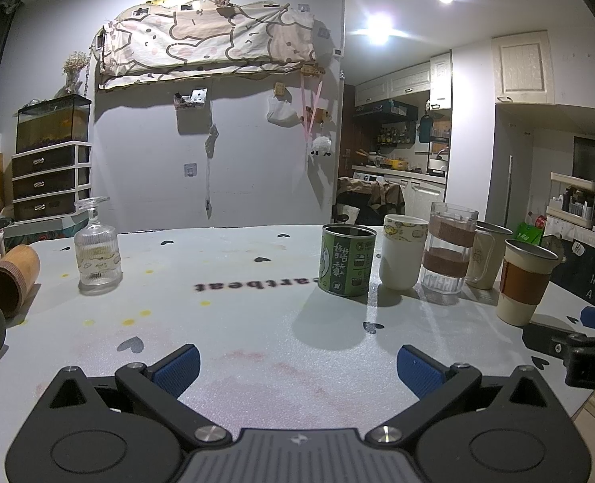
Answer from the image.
Pick the farther one: point (464, 390) or point (482, 170).

point (482, 170)

Which one's nearer, point (216, 215) or point (391, 249)?

point (391, 249)

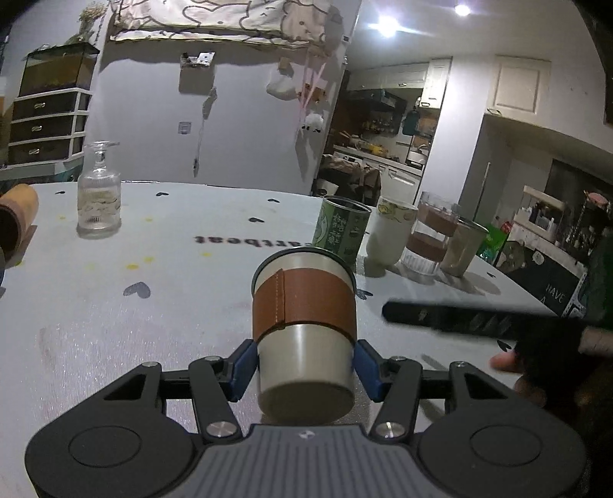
Pick the farther one: point (239, 113) or point (403, 254).

point (239, 113)

Which one's nearer, point (79, 152) or point (411, 158)?

point (79, 152)

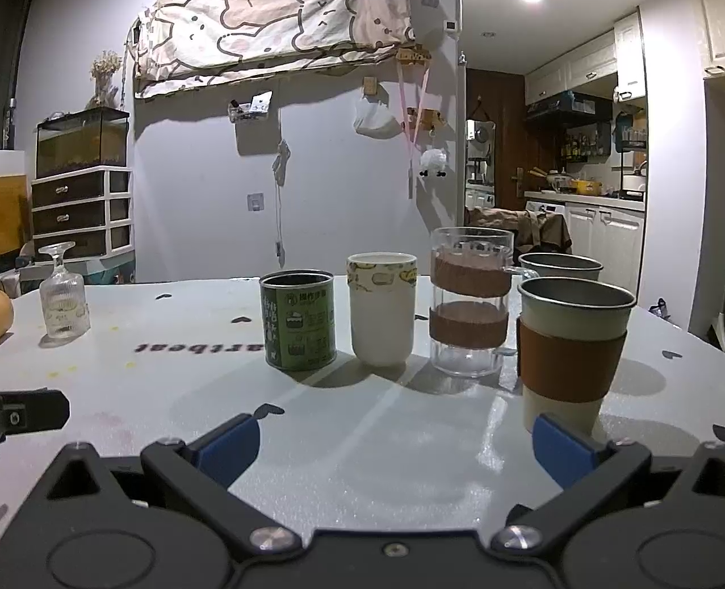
Pick the farther one: point (318, 65) or point (706, 332).

point (706, 332)

Which one's nearer, point (199, 79) or point (472, 111)?

point (199, 79)

